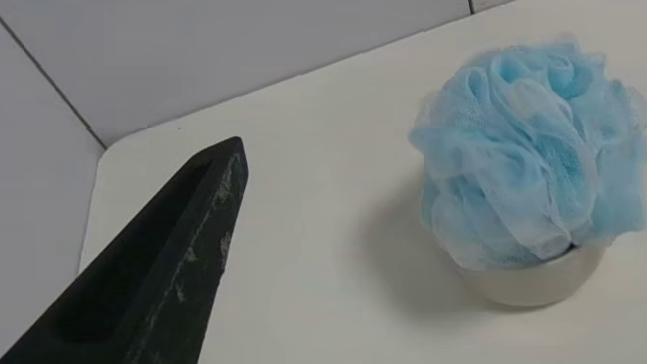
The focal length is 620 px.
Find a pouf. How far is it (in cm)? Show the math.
Location: (532, 151)
Endpoints: (425, 175), (646, 135)
Size in the image = √((646 − 425)² + (175 − 135)²) = 225 px
Real size ≈ 11.8 cm
Depth = focal length × real size ÷ size in the image = 620 × 11.8 ÷ 225 = 32.5 cm
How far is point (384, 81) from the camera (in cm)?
59.0
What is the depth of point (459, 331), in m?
0.391
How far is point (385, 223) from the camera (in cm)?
46.8
